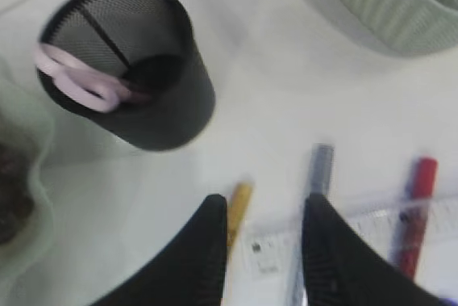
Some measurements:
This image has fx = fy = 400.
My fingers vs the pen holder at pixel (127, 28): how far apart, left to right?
86 mm to the left
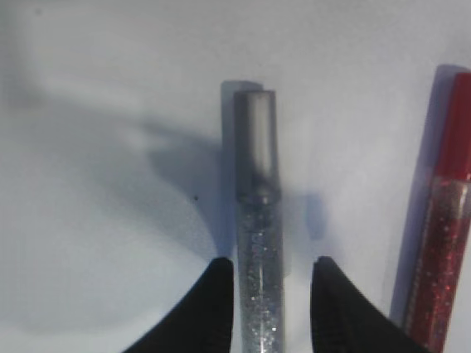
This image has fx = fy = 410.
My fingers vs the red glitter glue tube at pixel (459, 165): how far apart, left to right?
58 mm to the right
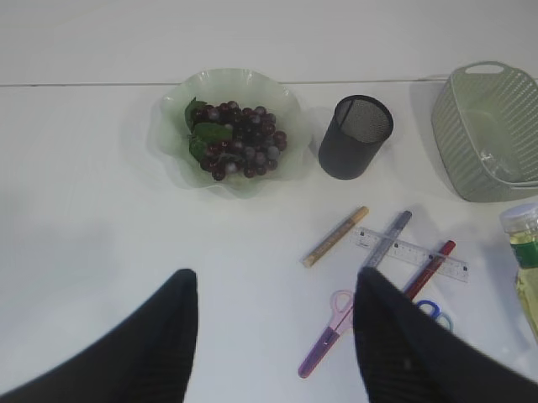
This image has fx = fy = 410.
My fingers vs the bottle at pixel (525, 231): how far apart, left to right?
270 mm to the right
